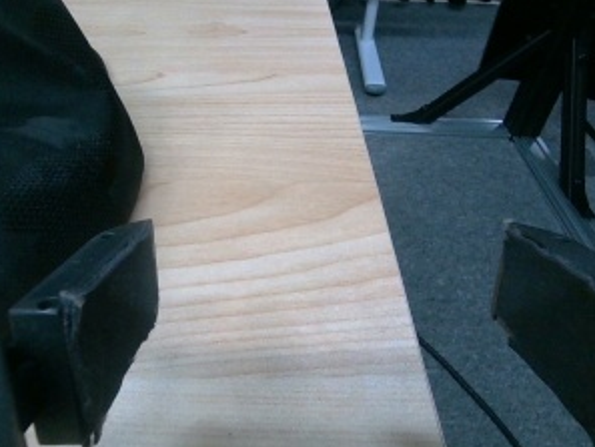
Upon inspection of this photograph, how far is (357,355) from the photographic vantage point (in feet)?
0.434

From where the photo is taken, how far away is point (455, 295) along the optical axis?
2.959ft

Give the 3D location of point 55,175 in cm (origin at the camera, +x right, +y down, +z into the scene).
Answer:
(-7.4, -1.5, 12.9)

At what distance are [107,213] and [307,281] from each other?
73 millimetres

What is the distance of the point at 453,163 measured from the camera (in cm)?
120.6

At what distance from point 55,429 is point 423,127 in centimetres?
135.2

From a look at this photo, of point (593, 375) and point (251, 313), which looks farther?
point (251, 313)

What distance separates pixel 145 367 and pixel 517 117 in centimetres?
135.0

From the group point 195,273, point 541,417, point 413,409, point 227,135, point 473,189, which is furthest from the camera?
point 473,189

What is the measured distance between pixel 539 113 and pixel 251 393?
4.386ft

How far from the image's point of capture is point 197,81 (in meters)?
0.246

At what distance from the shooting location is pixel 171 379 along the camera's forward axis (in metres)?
0.124

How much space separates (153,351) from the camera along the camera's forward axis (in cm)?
12.9

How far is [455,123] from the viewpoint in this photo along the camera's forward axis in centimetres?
130.0

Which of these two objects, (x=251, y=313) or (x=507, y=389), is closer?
(x=251, y=313)

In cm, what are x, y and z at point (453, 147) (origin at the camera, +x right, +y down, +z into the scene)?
(44.3, -21.7, 125.6)

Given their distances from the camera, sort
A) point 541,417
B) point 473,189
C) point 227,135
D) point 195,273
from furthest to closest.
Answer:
point 473,189, point 541,417, point 227,135, point 195,273

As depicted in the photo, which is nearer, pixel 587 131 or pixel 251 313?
pixel 251 313

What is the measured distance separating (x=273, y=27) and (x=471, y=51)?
1.657 m

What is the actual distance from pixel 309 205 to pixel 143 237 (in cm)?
9.9

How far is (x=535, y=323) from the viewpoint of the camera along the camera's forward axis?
3.34 inches

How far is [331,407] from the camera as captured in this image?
4.76 inches

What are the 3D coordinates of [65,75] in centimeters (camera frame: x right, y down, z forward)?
(-8.0, -5.1, 14.6)
